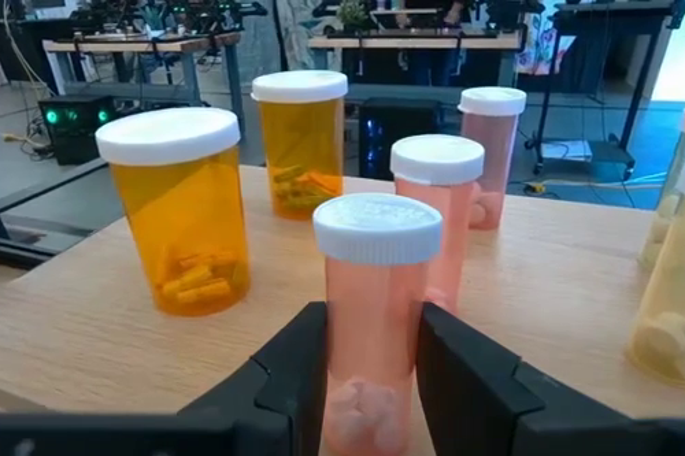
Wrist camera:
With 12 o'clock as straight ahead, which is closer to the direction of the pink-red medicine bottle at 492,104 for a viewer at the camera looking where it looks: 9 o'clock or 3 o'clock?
3 o'clock
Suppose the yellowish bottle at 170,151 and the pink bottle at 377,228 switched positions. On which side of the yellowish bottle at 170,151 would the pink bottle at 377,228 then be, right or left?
Left
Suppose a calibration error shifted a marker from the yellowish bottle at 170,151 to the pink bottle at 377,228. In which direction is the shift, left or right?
Right
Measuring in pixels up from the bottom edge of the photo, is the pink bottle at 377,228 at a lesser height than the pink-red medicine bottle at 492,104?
Yes
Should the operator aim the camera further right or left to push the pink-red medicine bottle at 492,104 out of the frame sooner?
Left
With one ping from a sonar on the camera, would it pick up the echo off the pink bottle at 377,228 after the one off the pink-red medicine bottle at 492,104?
No
